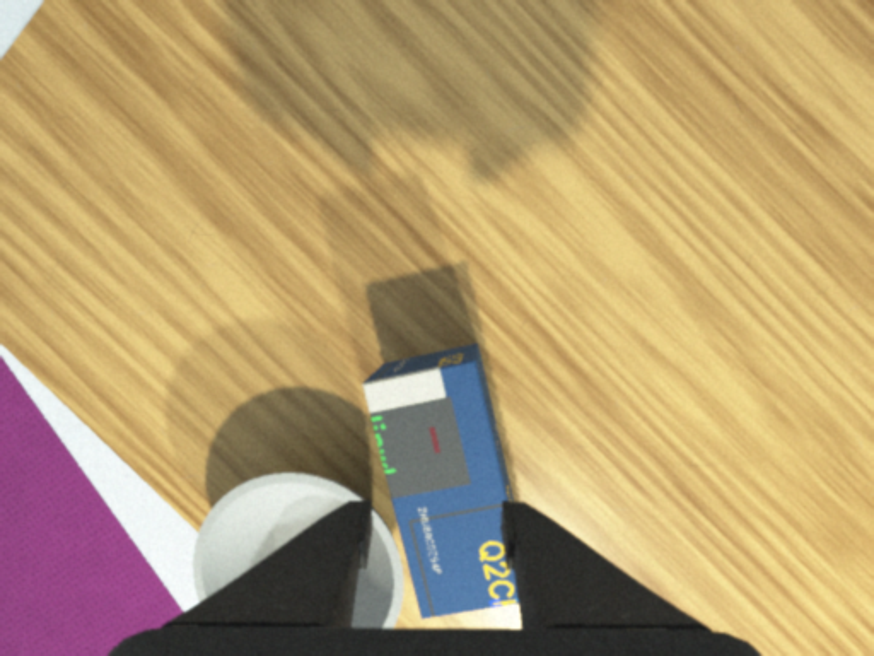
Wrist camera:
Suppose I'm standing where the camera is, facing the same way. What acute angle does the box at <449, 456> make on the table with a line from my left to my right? 77°.
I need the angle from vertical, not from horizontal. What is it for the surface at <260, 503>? 33°.
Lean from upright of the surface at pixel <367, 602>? 32°.
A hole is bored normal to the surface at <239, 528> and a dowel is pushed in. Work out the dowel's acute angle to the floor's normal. 58°.
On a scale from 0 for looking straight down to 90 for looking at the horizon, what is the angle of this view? 9°.
